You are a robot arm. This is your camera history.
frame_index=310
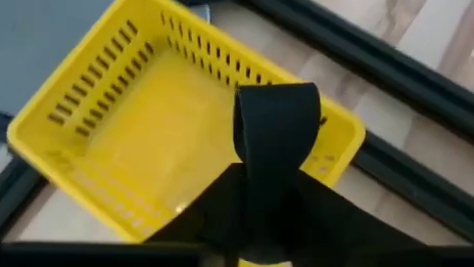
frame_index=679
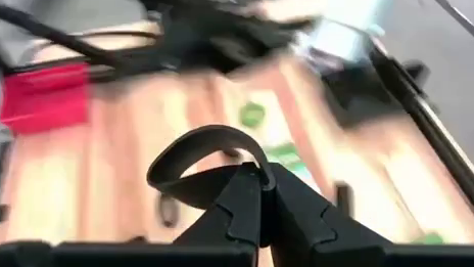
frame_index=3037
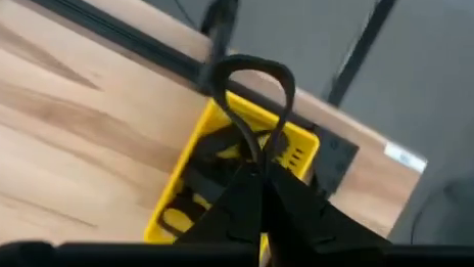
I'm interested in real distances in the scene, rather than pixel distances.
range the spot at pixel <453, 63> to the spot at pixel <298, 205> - 164 centimetres
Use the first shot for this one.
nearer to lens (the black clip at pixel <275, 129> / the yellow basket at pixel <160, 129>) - the black clip
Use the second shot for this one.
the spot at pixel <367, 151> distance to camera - 57 centimetres
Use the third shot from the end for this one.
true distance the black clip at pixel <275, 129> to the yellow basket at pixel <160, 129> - 16 centimetres
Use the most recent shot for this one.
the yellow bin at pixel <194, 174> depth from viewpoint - 30 centimetres
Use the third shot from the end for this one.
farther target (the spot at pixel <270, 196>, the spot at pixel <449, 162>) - the spot at pixel <449, 162>
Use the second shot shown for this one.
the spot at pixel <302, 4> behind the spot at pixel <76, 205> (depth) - 29 centimetres
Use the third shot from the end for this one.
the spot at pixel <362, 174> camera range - 22 centimetres
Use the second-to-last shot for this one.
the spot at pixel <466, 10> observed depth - 217 centimetres
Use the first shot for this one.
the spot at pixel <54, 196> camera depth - 22 centimetres
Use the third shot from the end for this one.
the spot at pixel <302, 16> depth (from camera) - 22 centimetres
